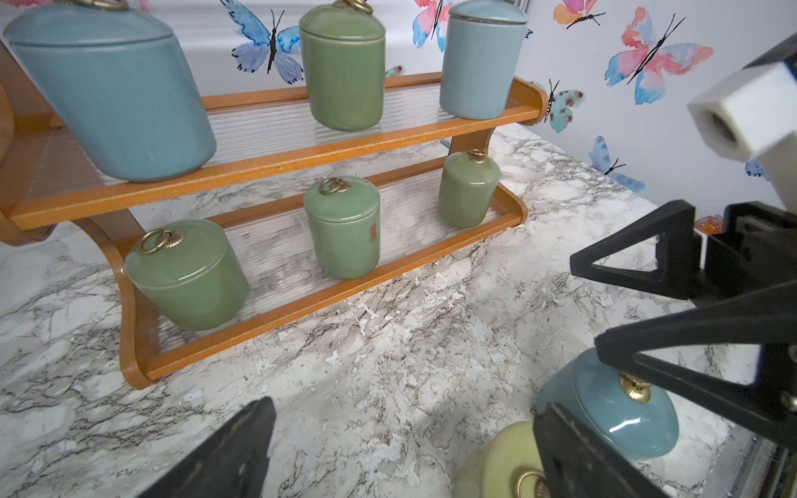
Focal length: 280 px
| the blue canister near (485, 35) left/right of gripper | right |
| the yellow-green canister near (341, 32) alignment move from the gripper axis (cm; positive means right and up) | -4.8, +13.5 |
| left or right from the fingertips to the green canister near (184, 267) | left |
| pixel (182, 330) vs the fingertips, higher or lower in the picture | higher |
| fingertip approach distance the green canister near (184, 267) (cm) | 13.8 |
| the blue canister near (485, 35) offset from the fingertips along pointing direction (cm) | 26.3 |
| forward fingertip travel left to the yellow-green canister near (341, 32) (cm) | 21.1 |
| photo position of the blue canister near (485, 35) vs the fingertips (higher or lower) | higher |
